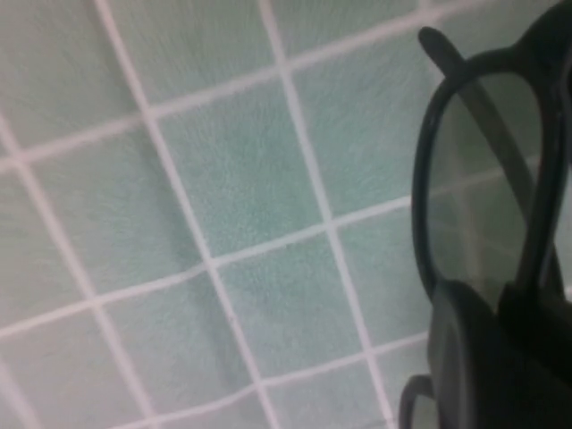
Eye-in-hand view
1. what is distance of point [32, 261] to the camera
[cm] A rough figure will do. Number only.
17
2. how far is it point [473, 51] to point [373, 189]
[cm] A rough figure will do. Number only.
5
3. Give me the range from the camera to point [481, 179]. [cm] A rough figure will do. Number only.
16
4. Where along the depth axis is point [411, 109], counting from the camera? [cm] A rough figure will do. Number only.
16
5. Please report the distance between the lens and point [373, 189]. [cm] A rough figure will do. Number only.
17
